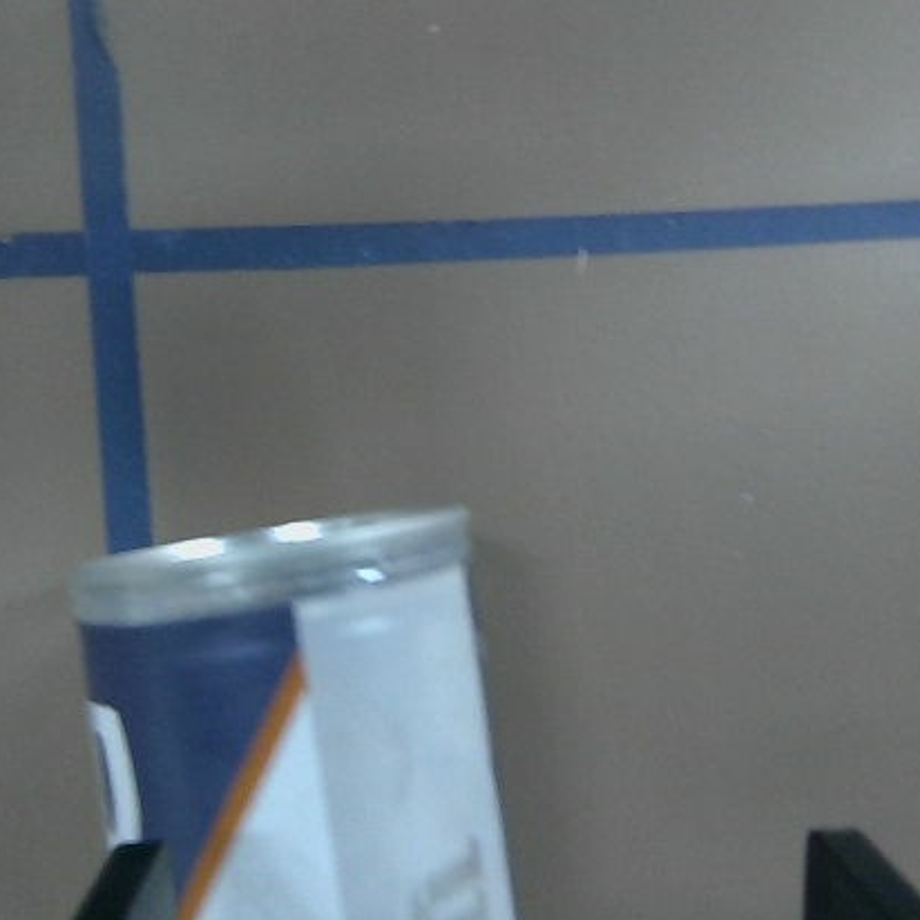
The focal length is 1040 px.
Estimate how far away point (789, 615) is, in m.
0.255
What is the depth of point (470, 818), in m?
0.181
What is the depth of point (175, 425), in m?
0.227
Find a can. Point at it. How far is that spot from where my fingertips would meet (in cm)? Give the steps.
Where the fingertips would meet: at (481, 859), depth ~ 16.0 cm
Can: at (282, 673), depth ~ 16.9 cm
Forward = object depth - fingertip depth = 16.9 - 16.0 = 0.9 cm
Right of the fingertips ~ -3.2 cm
Down from the fingertips ~ -2.7 cm
Distance = sqrt(forward**2 + right**2 + down**2) = sqrt(0.9**2 + (-3.2)**2 + (-2.7)**2) = 4.3 cm
